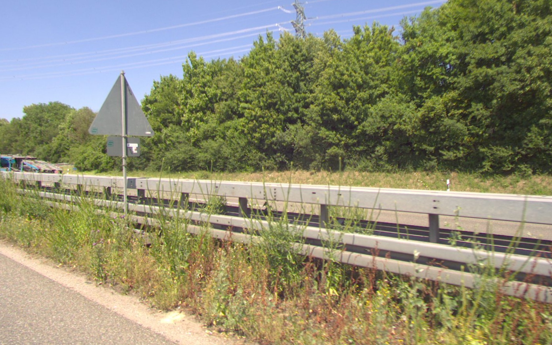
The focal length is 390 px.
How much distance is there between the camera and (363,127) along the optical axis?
28.7 meters

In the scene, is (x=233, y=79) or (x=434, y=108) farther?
(x=233, y=79)

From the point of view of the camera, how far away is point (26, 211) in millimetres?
8358

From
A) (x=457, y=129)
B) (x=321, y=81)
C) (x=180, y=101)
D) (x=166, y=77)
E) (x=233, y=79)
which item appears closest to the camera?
(x=457, y=129)

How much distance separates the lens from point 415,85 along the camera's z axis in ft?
90.0

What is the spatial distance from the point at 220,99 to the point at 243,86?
4500mm

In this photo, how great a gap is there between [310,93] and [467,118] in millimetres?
14414

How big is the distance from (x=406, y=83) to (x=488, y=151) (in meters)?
8.66

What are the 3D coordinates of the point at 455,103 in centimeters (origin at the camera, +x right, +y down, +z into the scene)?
(1135, -428, 2476)

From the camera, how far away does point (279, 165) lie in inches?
1356

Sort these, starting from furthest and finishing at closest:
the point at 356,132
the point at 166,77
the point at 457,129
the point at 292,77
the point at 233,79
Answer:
the point at 166,77 > the point at 233,79 > the point at 292,77 > the point at 356,132 > the point at 457,129

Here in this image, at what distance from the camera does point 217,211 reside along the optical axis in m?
12.6

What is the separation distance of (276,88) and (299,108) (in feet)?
8.78

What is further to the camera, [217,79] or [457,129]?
[217,79]

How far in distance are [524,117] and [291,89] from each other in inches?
739

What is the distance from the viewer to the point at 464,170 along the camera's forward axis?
24.8 m

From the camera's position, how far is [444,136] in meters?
25.2

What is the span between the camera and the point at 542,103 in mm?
23666

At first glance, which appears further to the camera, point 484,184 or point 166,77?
point 166,77

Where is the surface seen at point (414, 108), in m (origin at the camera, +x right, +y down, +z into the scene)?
(9.37, -4.26, 26.45)

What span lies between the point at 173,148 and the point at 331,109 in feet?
69.6

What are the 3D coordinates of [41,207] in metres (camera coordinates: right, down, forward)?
(-5.17, 0.75, 8.45)

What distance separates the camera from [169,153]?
4310 centimetres
